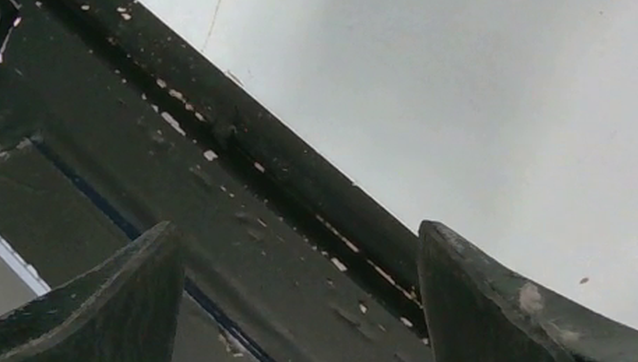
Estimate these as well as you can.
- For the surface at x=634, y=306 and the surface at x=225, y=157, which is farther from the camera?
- the surface at x=225, y=157
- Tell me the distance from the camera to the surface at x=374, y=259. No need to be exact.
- about 10 in
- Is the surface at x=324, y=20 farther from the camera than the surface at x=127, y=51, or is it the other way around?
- the surface at x=127, y=51
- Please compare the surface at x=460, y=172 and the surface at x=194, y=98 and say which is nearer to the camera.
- the surface at x=460, y=172
